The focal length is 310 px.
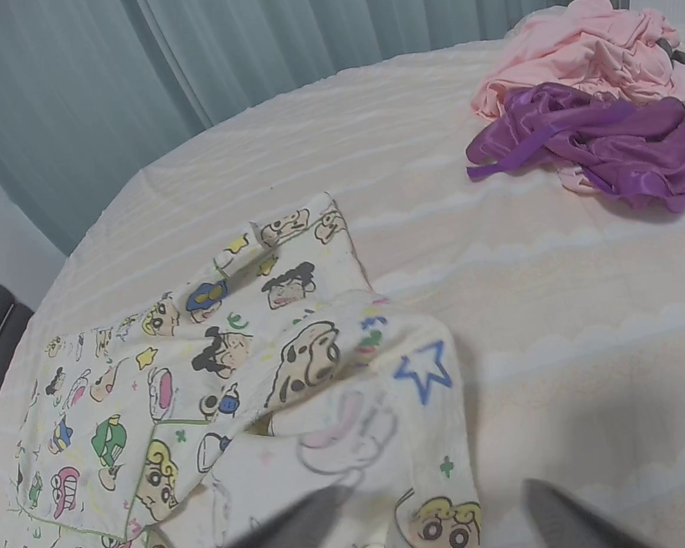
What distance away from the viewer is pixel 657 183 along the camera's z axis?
0.453ft

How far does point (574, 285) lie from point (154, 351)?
0.32 m

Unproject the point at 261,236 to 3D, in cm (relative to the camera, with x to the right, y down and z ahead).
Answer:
(-7.8, -3.7, 30.2)

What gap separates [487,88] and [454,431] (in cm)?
38.6

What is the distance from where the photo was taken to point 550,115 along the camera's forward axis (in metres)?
0.21

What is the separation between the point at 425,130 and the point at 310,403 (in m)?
0.36

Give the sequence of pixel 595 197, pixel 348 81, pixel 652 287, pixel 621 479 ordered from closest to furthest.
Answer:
pixel 621 479, pixel 652 287, pixel 595 197, pixel 348 81

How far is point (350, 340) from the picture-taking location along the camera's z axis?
12.8cm

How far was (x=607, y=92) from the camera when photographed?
0.28m

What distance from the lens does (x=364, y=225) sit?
262 mm

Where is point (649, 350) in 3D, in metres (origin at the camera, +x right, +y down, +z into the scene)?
(0.156, 0.033, 0.102)

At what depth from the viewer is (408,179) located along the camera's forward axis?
292 mm

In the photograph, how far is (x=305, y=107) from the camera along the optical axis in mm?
709

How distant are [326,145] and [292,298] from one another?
0.31m

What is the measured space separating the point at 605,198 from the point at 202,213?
49.6 cm

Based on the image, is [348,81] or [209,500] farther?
[348,81]

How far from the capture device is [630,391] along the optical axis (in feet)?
0.31

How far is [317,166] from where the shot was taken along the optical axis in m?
0.40

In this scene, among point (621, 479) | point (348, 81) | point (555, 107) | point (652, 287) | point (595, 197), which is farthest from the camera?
point (348, 81)

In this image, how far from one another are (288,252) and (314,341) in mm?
144

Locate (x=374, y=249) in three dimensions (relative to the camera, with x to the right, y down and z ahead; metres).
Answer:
(0.024, -0.019, 0.236)

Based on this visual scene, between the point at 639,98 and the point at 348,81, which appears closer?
the point at 639,98

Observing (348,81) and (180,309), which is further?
(348,81)
